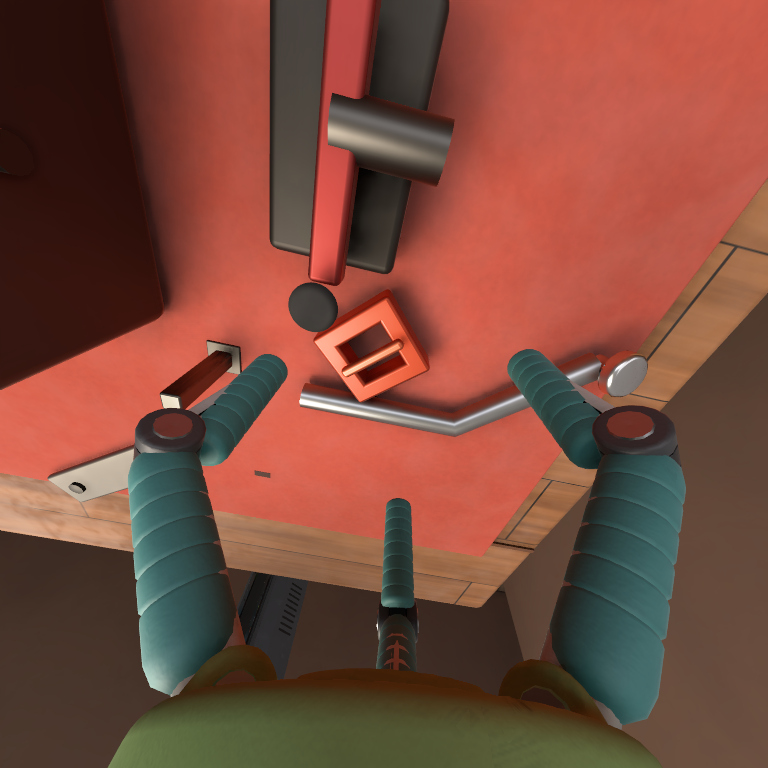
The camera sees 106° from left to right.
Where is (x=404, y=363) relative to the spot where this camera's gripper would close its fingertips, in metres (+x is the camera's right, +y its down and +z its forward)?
(0.010, -0.033, 0.089)

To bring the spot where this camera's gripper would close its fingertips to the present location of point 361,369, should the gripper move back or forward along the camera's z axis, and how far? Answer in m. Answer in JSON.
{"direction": "forward", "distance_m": 0.083}

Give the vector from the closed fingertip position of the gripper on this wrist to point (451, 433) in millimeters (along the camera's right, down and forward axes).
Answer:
(54, 27, 123)

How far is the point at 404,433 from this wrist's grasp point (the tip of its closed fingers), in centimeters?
15.8

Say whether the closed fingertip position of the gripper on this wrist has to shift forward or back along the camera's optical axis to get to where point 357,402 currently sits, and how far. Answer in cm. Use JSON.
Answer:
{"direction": "forward", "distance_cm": 11.6}

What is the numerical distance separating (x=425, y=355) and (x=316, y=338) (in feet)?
0.28

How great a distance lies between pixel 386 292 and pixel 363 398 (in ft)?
0.28

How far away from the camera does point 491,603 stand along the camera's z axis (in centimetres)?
192.4

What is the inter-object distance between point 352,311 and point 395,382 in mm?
63

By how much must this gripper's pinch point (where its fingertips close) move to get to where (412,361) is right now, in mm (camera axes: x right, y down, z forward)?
(16, -34, 85)

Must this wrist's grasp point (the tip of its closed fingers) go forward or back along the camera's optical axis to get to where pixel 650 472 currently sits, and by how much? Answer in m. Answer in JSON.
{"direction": "back", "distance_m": 0.074}

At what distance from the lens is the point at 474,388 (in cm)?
25.1

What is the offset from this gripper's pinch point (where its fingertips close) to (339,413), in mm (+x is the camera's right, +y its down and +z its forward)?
(-44, 8, 119)

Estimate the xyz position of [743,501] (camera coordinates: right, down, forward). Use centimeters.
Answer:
(101.1, 33.0, 80.2)

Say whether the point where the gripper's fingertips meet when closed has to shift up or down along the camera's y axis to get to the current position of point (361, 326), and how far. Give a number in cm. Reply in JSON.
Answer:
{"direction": "up", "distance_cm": 5.8}

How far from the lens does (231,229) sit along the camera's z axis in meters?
0.20

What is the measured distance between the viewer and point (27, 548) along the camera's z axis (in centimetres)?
164.6

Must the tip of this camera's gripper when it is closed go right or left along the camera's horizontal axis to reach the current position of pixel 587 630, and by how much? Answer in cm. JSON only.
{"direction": "right", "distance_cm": 2.5}

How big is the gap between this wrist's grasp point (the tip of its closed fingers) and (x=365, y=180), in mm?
116

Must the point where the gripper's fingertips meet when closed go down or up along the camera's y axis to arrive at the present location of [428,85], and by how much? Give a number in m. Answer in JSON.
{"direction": "up", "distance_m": 0.143}
